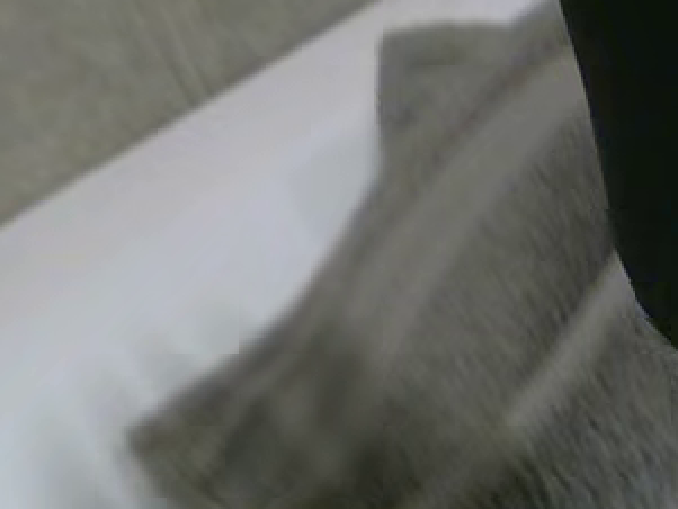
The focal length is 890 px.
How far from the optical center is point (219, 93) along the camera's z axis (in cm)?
64.4

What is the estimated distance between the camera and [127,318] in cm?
41.6

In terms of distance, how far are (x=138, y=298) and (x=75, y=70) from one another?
236mm

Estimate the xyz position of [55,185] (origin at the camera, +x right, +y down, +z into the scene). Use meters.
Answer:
(-0.200, -0.048, 0.603)

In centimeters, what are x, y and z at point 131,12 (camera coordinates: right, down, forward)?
(-14.5, -17.0, 59.8)

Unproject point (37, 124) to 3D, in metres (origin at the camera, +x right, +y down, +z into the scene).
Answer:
(-0.209, -0.089, 0.588)

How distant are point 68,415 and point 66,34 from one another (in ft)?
1.036

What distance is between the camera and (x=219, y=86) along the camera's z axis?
0.643 meters

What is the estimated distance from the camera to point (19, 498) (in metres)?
0.328

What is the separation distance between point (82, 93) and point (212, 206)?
0.179 meters

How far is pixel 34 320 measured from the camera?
451mm

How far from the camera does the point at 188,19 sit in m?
0.619

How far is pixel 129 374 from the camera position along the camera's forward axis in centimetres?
37.5

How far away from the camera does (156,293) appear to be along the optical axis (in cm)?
42.5

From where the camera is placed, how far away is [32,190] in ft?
1.960

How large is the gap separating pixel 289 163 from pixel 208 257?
8.5 centimetres

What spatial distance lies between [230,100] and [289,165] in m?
0.154
